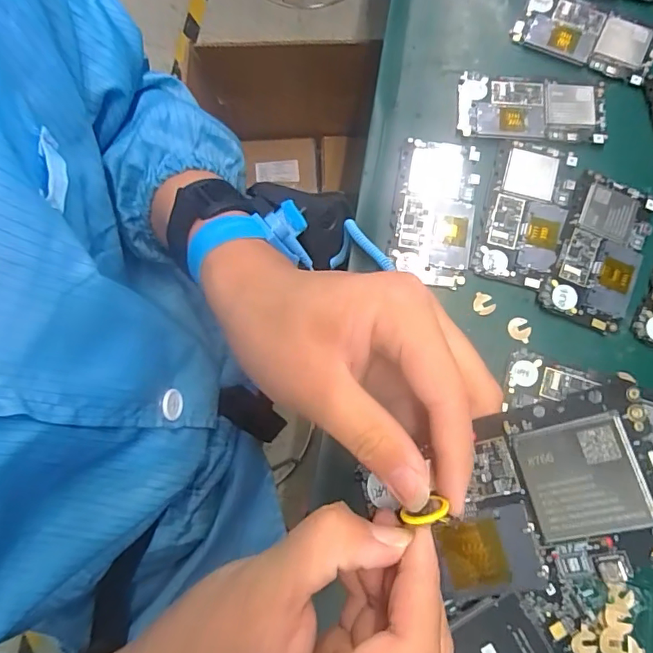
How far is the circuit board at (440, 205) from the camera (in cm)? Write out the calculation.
Endpoints: (443, 143), (426, 284)
True size ~ 11.8 cm
Size in the image = sqrt((443 - 426)**2 + (284 - 143)**2) = 142 px
Focal length ~ 490 px
Distance from the camera = focal length * true size / size in the image = 490 * 11.8 / 142 = 40.7 cm
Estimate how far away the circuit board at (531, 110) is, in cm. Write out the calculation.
Endpoints: (457, 104), (604, 116)
True size ~ 12.9 cm
Size in the image = sqrt((604 - 457)**2 + (116 - 104)**2) = 147 px
Distance from the camera = focal length * true size / size in the image = 490 * 12.9 / 147 = 43.0 cm
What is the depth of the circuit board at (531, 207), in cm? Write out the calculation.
Endpoints: (543, 147), (507, 282)
True size ~ 11.6 cm
Size in the image = sqrt((543 - 507)**2 + (282 - 147)**2) = 140 px
Distance from the camera = focal length * true size / size in the image = 490 * 11.6 / 140 = 40.6 cm
